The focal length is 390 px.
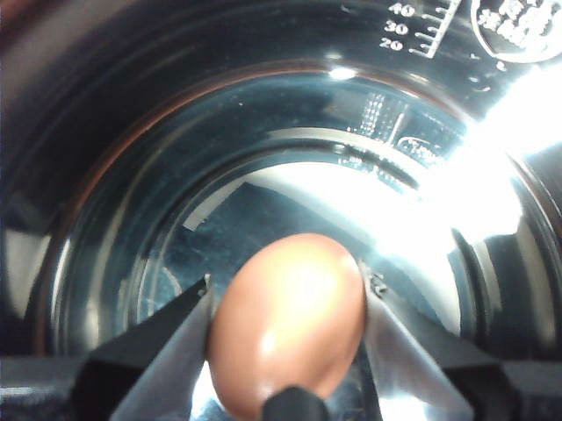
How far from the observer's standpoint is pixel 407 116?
0.505 feet

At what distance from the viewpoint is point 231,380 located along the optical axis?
0.334ft

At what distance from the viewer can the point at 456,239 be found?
16.9 centimetres

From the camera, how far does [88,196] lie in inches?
5.56

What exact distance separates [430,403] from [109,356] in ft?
0.23

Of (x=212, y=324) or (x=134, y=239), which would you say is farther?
(x=134, y=239)

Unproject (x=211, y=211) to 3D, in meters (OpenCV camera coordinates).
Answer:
(-0.034, 0.001, 0.175)

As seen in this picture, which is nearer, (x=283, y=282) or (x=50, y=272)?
(x=283, y=282)

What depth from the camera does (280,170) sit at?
179 millimetres

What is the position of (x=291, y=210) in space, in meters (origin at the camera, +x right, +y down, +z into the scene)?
(0.001, 0.001, 0.179)

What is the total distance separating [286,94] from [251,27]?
32 millimetres

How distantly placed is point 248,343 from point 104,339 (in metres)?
0.03

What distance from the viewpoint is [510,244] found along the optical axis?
14.9cm

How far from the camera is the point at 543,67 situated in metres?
0.11

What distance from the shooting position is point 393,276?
0.562 feet

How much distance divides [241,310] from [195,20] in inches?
3.41

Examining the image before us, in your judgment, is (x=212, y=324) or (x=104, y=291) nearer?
(x=212, y=324)
